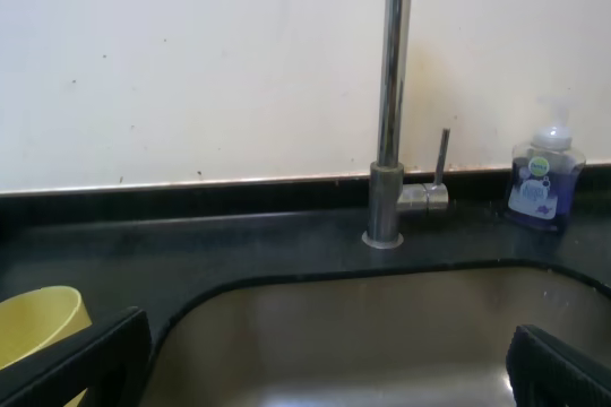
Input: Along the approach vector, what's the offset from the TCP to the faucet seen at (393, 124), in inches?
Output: 11.3
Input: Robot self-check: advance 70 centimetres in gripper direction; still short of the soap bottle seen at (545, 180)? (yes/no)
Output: no
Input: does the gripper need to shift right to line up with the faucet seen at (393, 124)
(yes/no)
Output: yes
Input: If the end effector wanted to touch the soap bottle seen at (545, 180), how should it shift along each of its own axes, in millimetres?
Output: right: 240, down: 95 and forward: 317
